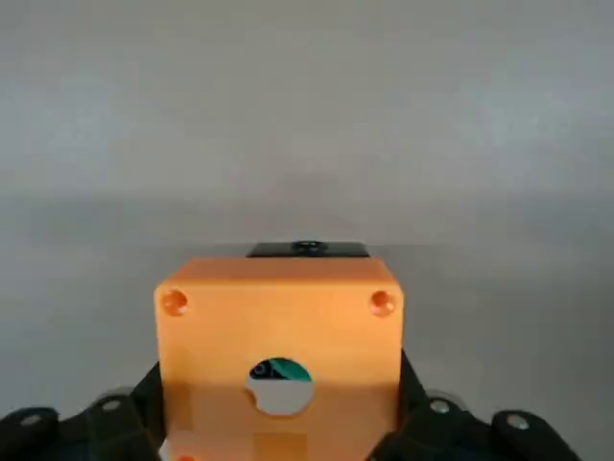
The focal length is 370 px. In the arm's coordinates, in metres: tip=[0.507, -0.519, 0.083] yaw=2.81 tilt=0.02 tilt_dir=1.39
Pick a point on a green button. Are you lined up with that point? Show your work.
Green button: at (280, 371)
Going straight down, the gripper lands at: (288, 356)
Gap right in the image: about -0.003 m
Gap up in the image: about -0.004 m
Image right, in the arm's axes = (cos(yaw), sin(yaw)) = (cos(2.81), sin(2.81)) = (-0.946, 0.326)
Image up, in the arm's axes = (-sin(yaw), cos(yaw)) = (-0.326, -0.946)
Move = gap right * image right + gap up * image up = -0.003 * (-0.946, 0.326) + (-0.004) * (-0.326, -0.946) = (0.004, 0.003) m
New position = tip + move = (0.507, -0.519) + (0.004, 0.003) = (0.511, -0.516) m
Length of the move = sqrt(0.004^2 + 0.003^2) = 0.005 m
Lined up (within 0.02 m)? 0.005 < 0.02, so yes
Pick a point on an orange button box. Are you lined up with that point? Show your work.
Orange button box: at (279, 331)
Going straight down, the gripper lands at: (288, 356)
Gap right in the image: about 0.000 m
Gap up in the image: about 0.027 m
Image right, in the arm's axes = (cos(yaw), sin(yaw)) = (cos(2.81), sin(2.81)) = (-0.946, 0.326)
Image up, in the arm's axes = (-sin(yaw), cos(yaw)) = (-0.326, -0.946)
Move = gap right * image right + gap up * image up = 0.000 * (-0.946, 0.326) + 0.027 * (-0.326, -0.946) = (-0.009, -0.026) m
New position = tip + move = (0.507, -0.519) + (-0.009, -0.026) = (0.498, -0.545) m
Length of the move = sqrt((-0.009)^2 + (-0.026)^2) = 0.028 m
Lined up (within 0.02 m)? 0.028 >= 0.02, so no
